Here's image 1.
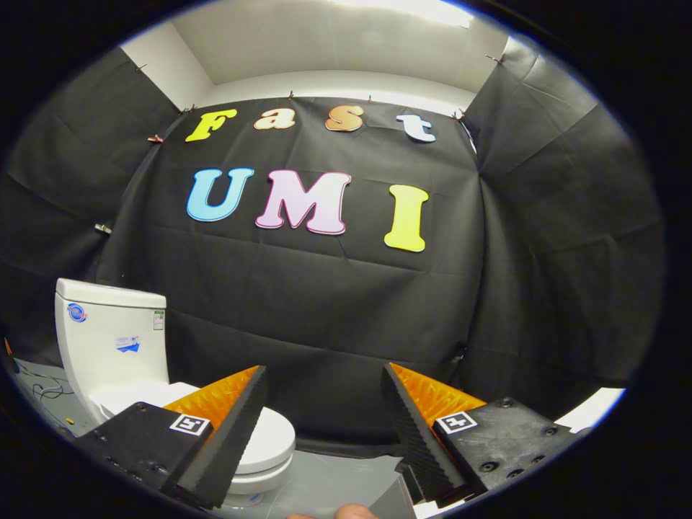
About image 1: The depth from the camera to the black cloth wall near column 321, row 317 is 31.1 in.
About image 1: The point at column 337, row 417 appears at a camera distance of 26.8 in.
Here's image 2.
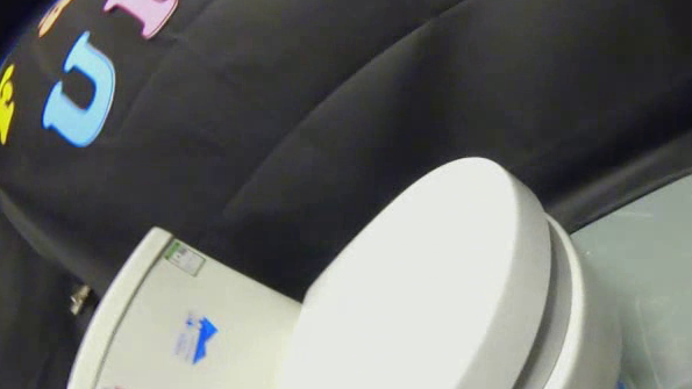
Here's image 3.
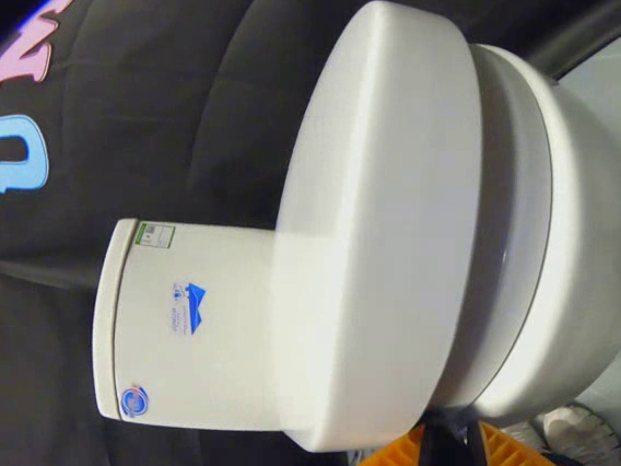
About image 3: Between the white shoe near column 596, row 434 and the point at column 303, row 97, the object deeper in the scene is the point at column 303, row 97.
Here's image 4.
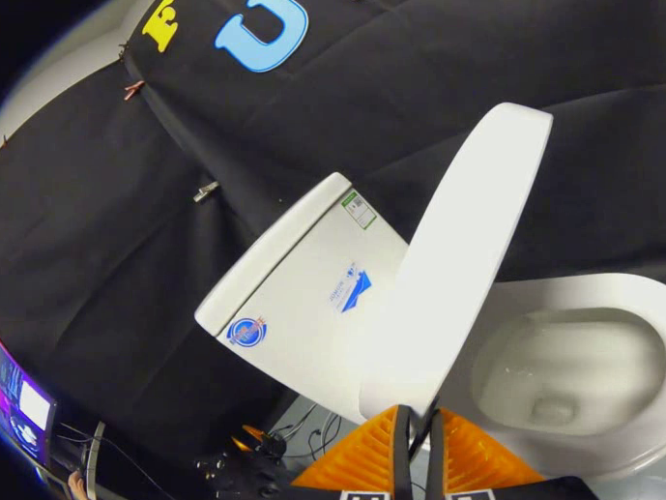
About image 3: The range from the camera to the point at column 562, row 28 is 15.7 in.
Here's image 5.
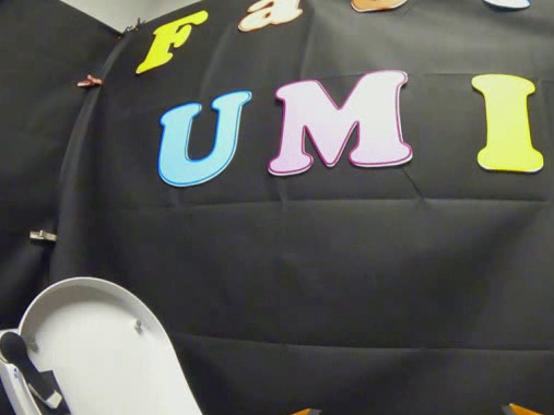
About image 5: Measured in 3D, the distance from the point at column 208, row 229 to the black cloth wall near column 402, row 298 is 22.0 in.
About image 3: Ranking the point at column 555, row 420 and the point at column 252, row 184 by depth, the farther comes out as the point at column 252, row 184.
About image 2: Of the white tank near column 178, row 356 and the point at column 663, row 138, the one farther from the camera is the point at column 663, row 138.
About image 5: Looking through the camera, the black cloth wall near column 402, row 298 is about 27.0 in away.
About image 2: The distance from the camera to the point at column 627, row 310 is 17.1 in.
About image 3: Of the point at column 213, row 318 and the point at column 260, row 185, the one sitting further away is the point at column 260, row 185.
